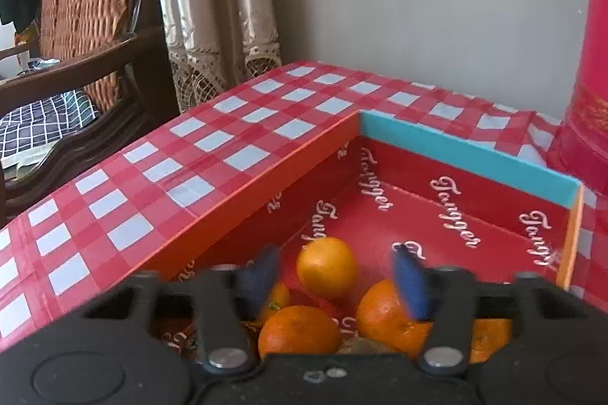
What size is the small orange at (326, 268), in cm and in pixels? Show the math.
True size ≈ 3.5 cm
Edge pixels: (314, 240), (339, 297)
Apparent size = √((339 - 314)² + (297 - 240)²) = 62 px
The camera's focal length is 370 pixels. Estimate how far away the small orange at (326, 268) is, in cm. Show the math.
Distance from the camera = focal length · true size / apparent size = 370 · 3.5 / 62 = 20.9 cm
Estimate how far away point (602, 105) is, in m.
0.239
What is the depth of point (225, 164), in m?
0.325
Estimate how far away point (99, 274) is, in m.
0.217
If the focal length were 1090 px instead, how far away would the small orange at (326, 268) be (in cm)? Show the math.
Distance from the camera = focal length · true size / apparent size = 1090 · 3.5 / 62 = 61.5 cm
